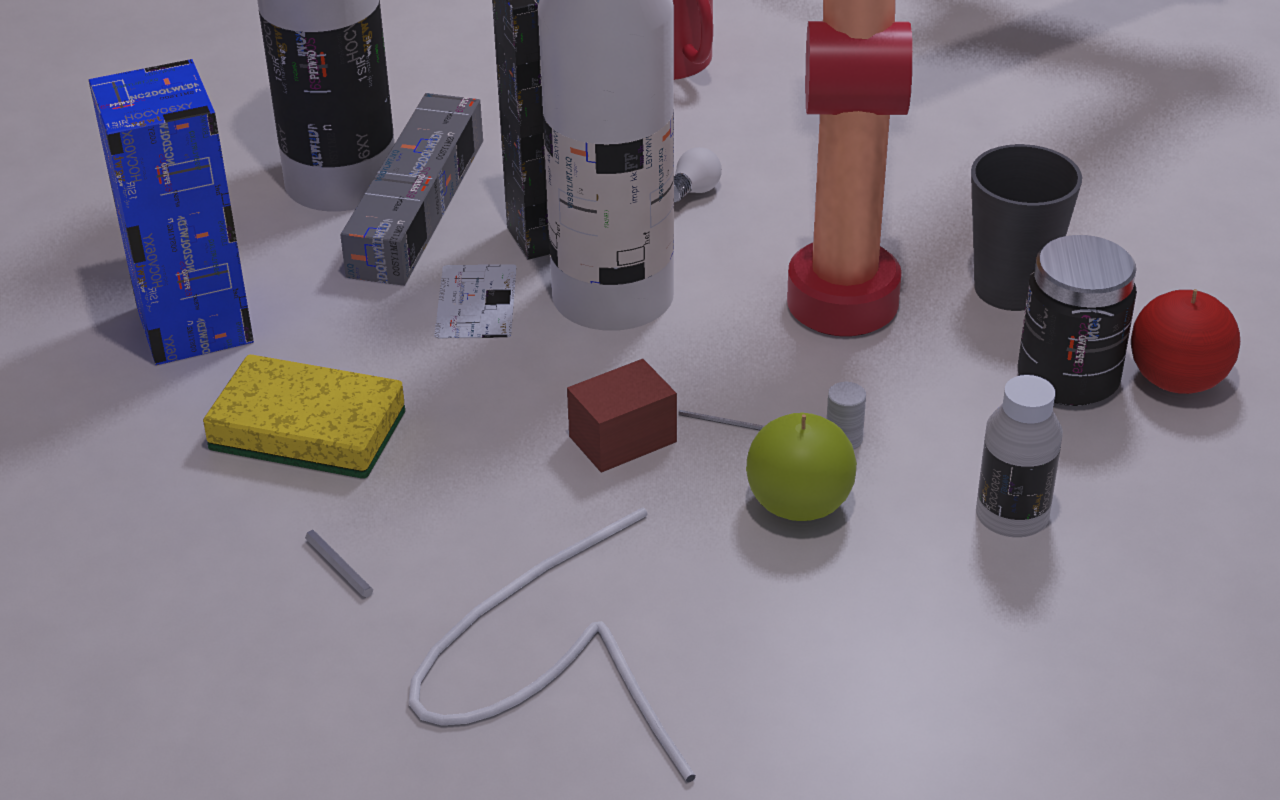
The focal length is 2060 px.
From where the picture was taken, the sponge at (x=305, y=416) is about 1.34 m away.
Of the bulb at (x=696, y=172) and the cylinder at (x=848, y=410), nearest the camera position is the cylinder.
Out of the bottle at (x=1020, y=459) and the surface at (x=591, y=289), closest to the camera is the bottle at (x=1020, y=459).
When the surface at (x=490, y=68) and the surface at (x=1175, y=344) are compared by distance to the camera, the closer is the surface at (x=1175, y=344).
Measured from the camera, the surface at (x=1005, y=518) is 1.27 m away.
The distance from the camera to the surface at (x=63, y=532) comes out to 1.30 m.
Relative to the camera, the surface at (x=261, y=606) sits at a depth of 1.24 m.
